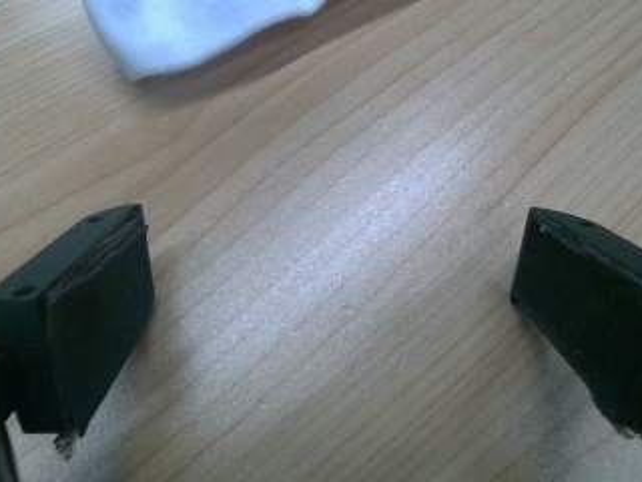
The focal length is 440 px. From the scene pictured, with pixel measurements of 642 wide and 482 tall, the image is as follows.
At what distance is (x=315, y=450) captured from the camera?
0.295 ft

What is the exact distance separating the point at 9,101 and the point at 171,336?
0.282 ft

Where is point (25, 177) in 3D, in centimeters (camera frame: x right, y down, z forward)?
(-7.8, -1.7, 11.0)

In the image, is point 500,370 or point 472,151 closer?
point 500,370

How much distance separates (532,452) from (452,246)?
48 millimetres

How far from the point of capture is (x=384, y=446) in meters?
0.091

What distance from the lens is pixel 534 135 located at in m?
0.125

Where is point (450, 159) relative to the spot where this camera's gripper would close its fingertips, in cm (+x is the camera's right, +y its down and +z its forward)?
(2.9, -2.9, 0.7)

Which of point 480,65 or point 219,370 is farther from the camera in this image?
point 480,65

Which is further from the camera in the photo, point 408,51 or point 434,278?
point 408,51

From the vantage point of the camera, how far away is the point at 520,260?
0.093 meters

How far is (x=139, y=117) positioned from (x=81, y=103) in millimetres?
18

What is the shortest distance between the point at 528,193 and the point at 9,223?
0.134m

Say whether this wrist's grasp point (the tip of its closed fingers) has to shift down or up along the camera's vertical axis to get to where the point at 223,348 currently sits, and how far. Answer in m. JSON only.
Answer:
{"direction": "down", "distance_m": 0.018}

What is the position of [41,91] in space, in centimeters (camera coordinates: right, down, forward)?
(-8.1, -4.3, 12.1)

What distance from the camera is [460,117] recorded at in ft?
0.413

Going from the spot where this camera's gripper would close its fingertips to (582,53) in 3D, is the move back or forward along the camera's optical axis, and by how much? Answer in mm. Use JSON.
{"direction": "forward", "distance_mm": 27}

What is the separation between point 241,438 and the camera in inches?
3.53

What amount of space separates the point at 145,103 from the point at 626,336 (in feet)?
0.404

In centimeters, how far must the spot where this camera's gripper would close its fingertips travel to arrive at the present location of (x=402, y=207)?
2.1

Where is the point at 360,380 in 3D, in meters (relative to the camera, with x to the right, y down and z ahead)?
(0.009, 0.031, 0.096)

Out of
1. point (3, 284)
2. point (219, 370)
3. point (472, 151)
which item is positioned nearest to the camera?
point (3, 284)

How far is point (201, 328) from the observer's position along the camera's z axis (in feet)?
0.321

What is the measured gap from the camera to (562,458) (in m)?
0.093

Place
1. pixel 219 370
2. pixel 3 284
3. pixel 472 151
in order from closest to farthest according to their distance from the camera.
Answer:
1. pixel 3 284
2. pixel 219 370
3. pixel 472 151

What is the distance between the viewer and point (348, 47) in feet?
0.440

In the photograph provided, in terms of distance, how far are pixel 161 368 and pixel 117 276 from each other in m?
0.028
